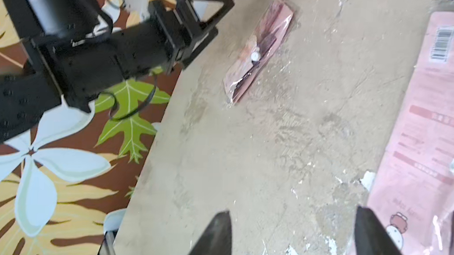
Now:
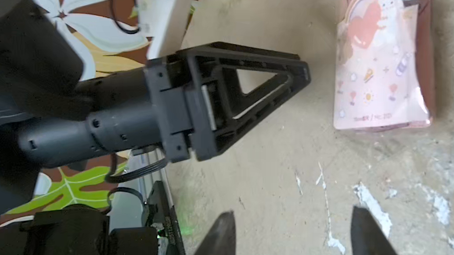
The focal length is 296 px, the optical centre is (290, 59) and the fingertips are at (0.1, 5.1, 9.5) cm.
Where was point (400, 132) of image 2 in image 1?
[308, 204]
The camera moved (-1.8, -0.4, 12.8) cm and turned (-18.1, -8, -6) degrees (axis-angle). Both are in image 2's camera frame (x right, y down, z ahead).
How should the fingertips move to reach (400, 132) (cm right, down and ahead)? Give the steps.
Match in image 1: (308, 204)
Lens distortion: small
Corrected for the turn = (308, 204) rotated by (18.1, 8, 6) degrees = (337, 105)
Parallax in x = 337 - 400 = -63 px
Pixels from centre = 337 - 290 = 47 px
Depth = (focal length * move right - pixels from centre * move ahead) / parallax = (296 * (-1.8) - 47 * 12.8) / (-63) = (-532.8 - 601.6) / (-63) = -1134.4 / (-63) = 18.0 cm
Right of the camera ~ 6.7 cm
Down from the camera ~ 4.2 cm
From the fingertips = (right, down, depth) - fingertips = (6.7, 4.2, 18.0) - (0.1, 5.1, 9.5) = (6.6, -0.9, 8.5) cm
Between the fingers? no
